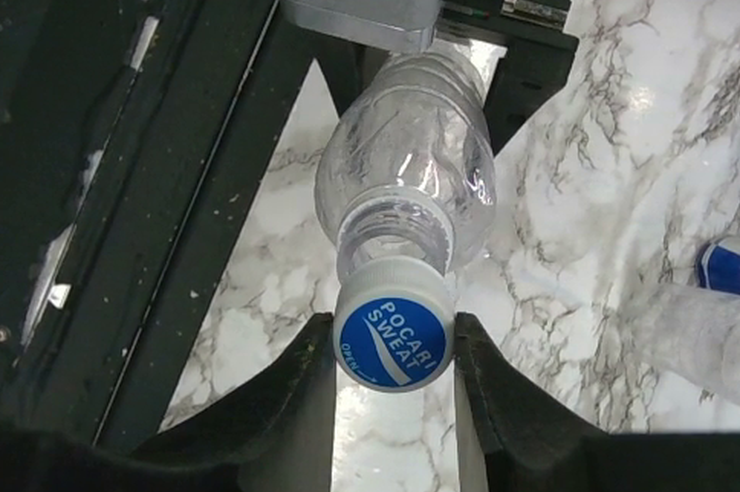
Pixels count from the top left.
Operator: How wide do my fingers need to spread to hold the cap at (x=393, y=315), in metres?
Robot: 0.026 m
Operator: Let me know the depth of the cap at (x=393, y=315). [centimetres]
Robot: 13.3 cm
